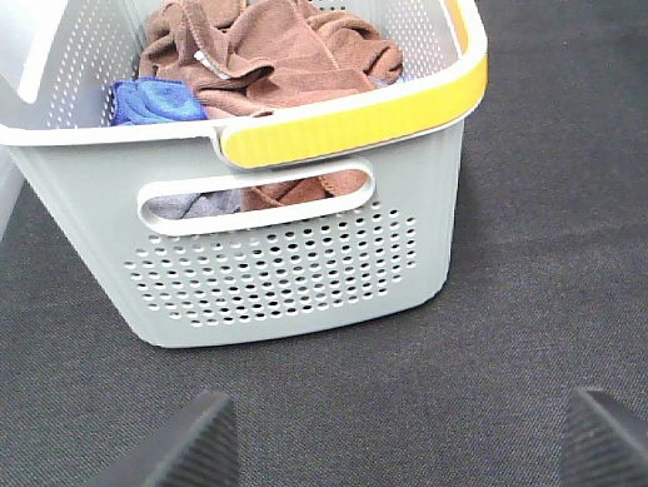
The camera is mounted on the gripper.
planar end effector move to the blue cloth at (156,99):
18 cm left, 3 cm up
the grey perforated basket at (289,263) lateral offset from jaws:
6 cm left
